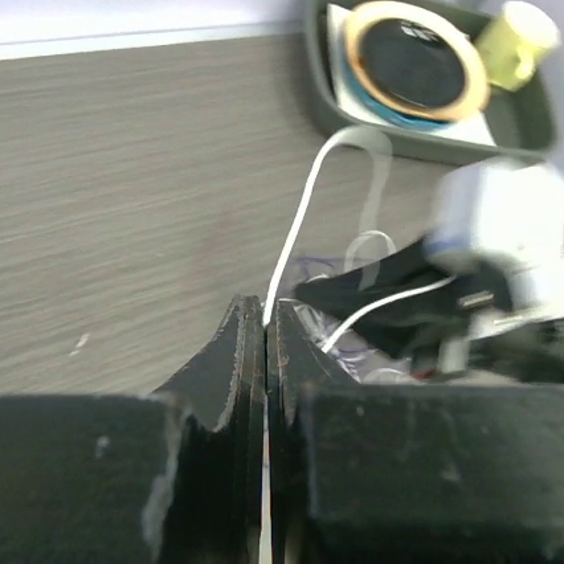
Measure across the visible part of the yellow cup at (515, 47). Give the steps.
Real size ≈ 8.4 cm
Opposite edges: (488, 24), (536, 64)
Size in pixels = √((536 - 488)² + (64 - 24)²) = 62 px
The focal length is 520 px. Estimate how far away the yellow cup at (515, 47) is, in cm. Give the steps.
Depth = focal length × real size / size in pixels = 520 × 8.4 / 62 = 70.5 cm
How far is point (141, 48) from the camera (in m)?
0.613
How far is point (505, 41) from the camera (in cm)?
67.8
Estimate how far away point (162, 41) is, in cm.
62.8
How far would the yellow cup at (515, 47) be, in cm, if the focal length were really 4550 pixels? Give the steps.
Depth = focal length × real size / size in pixels = 4550 × 8.4 / 62 = 616.5 cm
